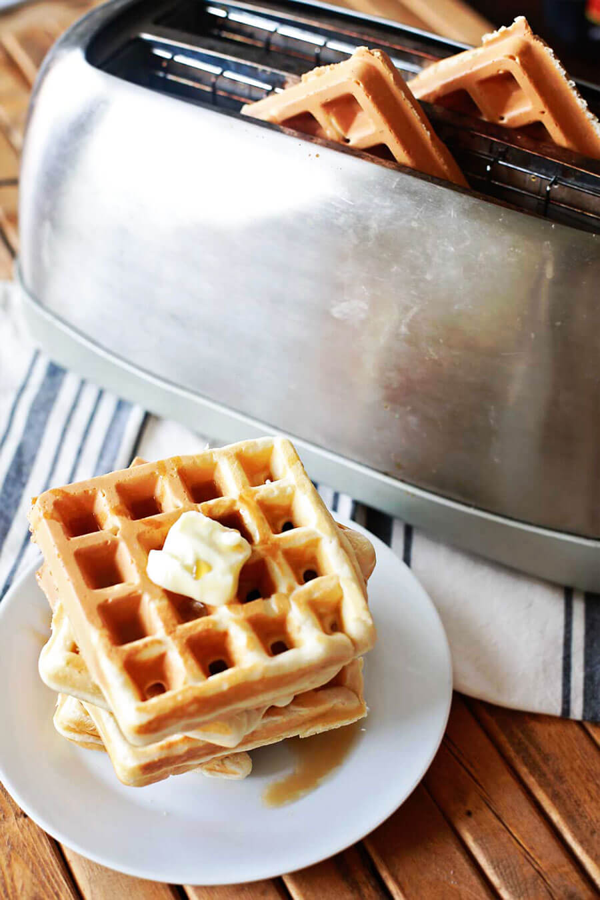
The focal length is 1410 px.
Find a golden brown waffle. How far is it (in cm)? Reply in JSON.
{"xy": [181, 633], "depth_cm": 50.9}
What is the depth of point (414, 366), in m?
0.621
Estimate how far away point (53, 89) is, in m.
0.663
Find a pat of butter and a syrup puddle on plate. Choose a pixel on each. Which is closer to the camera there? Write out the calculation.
Pat of butter: pixel (200, 560), depth ≈ 51.3 cm
Syrup puddle on plate: pixel (312, 763), depth ≈ 57.5 cm
Compare the depths: 51.3 < 57.5
Closer to the camera: pat of butter
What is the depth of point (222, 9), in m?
0.710
